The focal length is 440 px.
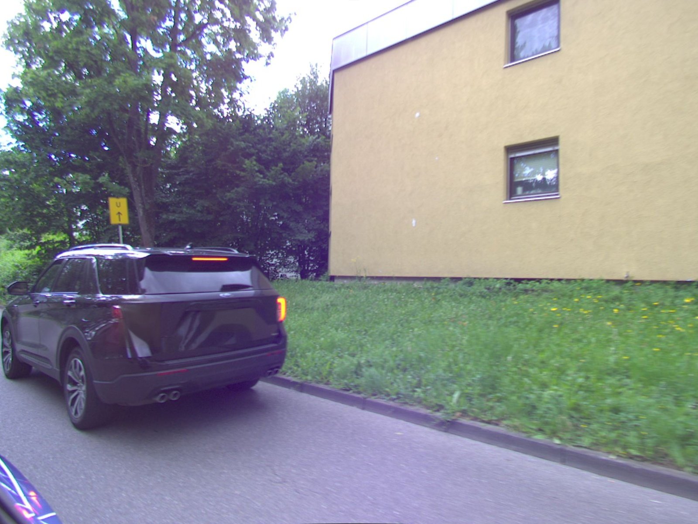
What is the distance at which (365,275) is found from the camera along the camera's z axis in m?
9.91

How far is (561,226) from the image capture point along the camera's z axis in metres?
7.95

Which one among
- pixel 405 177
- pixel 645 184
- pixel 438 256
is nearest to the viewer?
pixel 645 184

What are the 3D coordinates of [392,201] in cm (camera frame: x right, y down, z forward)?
(107, -142, 1060)

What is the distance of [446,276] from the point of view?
381 inches

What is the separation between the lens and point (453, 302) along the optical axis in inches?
319

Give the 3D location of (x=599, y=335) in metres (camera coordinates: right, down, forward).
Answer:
(3.06, 0.88, 5.28)

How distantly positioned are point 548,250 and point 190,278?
659 cm

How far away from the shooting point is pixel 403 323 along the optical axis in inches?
270

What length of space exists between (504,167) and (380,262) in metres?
3.65

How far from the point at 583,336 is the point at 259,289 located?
3844mm

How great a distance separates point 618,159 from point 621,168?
168 millimetres

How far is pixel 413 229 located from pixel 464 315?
3.83m

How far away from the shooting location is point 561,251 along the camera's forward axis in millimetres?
7932

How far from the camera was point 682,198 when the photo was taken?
6.75 meters

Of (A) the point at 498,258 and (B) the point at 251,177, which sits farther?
(B) the point at 251,177

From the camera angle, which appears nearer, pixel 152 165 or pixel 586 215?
pixel 586 215

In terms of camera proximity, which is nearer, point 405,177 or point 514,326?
point 514,326

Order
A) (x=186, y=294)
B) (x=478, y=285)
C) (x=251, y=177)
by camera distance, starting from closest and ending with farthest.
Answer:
(x=186, y=294)
(x=478, y=285)
(x=251, y=177)

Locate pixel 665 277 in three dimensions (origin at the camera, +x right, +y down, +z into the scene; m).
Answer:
(5.05, 0.24, 6.85)

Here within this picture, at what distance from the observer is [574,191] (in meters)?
7.81

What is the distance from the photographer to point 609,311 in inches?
246

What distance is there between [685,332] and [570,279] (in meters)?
2.98
